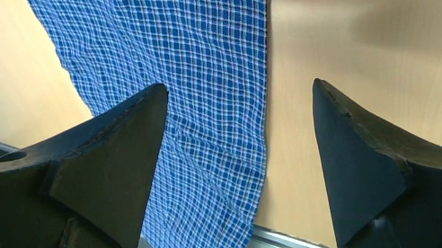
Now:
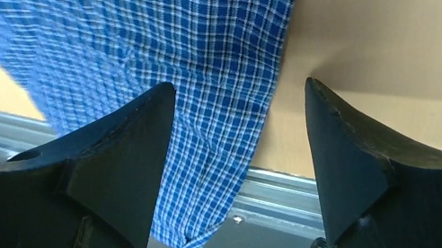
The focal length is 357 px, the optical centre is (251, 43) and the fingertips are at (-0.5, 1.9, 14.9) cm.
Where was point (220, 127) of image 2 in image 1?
[233, 186]
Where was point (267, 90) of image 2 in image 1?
[261, 160]
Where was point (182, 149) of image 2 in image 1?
[209, 205]
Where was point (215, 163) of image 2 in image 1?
[231, 218]
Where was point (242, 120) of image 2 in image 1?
[247, 182]
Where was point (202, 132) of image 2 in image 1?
[222, 190]
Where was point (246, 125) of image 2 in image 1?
[250, 186]
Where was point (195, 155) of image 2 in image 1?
[218, 211]
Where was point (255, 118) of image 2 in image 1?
[256, 181]
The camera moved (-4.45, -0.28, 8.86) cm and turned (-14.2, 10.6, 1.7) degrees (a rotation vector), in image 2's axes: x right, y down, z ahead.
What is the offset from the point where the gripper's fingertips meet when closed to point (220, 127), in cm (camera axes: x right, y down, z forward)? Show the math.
Match in image 1: (233, 186)
Lens distortion: small
With the camera's turn undone = (233, 186) rotated by (14.2, -10.6, -1.7) degrees = (171, 94)
Disparity in x = 171 − 220 = -49 px
Pixels from centre = 171 − 251 = -80 px
Depth = (focal length × move right − pixels from centre × move ahead) ÷ disparity = (357 × (-4.45) − (-80) × 8.86) ÷ (-49) = (-1588.65 − (-708.8)) ÷ (-49) = -879.85 ÷ (-49) = 18.0 cm
Right of the camera = (x − centre x) × depth ÷ focal length = (220 − 251) × 18.0 ÷ 357 = -1.6 cm
Down from the camera = (y − centre y) × depth ÷ focal length = (127 − 43) × 18.0 ÷ 357 = 4.2 cm
From the fingertips = (right, down, depth) − fingertips = (-1.6, 4.2, 18.0) − (-0.5, 1.9, 14.9) = (-1.1, 2.3, 3.1) cm
Between the fingers? no
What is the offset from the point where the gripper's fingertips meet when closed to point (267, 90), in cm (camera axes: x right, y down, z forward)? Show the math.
Match in image 1: (261, 160)
Lens distortion: small
With the camera's turn undone = (261, 160) rotated by (14.2, -10.6, -1.7) degrees = (197, 69)
Disparity in x = 197 − 267 = -70 px
Pixels from centre = 197 − 251 = -54 px
Depth = (focal length × move right − pixels from centre × move ahead) ÷ disparity = (357 × (-4.45) − (-54) × 8.86) ÷ (-70) = (-1588.65 − (-478.44)) ÷ (-70) = -1110.21 ÷ (-70) = 15.9 cm
Right of the camera = (x − centre x) × depth ÷ focal length = (267 − 251) × 15.9 ÷ 357 = 0.7 cm
Down from the camera = (y − centre y) × depth ÷ focal length = (90 − 43) × 15.9 ÷ 357 = 2.1 cm
From the fingertips = (right, down, depth) − fingertips = (0.7, 2.1, 15.9) − (-0.5, 1.9, 14.9) = (1.2, 0.2, 1.0) cm
Between the fingers? yes
